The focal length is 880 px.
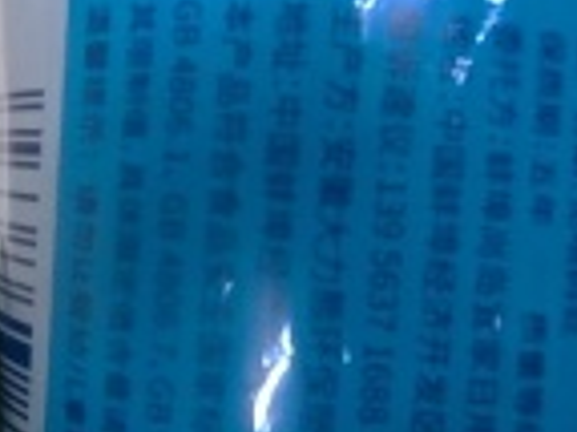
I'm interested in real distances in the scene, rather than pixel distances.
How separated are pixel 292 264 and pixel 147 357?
0.012 meters

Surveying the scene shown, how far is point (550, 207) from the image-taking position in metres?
0.064

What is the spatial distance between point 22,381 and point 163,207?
20mm

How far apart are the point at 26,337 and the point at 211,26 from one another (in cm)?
2.8

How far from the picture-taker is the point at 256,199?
60mm

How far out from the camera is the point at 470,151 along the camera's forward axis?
6.2cm

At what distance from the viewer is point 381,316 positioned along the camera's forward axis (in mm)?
61

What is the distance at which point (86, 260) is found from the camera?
0.208 feet

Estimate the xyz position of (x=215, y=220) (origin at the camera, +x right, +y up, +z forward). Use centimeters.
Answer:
(-0.5, 0.0, 6.1)

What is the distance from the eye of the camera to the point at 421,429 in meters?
0.062

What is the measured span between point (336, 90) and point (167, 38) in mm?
12

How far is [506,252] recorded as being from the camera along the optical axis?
63 mm

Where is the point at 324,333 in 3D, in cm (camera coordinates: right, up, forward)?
(0.2, -0.8, 6.1)

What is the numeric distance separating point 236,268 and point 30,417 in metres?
0.022

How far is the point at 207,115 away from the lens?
60mm

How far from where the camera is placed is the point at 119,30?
2.42 inches

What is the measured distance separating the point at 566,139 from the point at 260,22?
0.077ft

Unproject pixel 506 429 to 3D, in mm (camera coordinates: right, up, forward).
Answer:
(15, -15, 64)
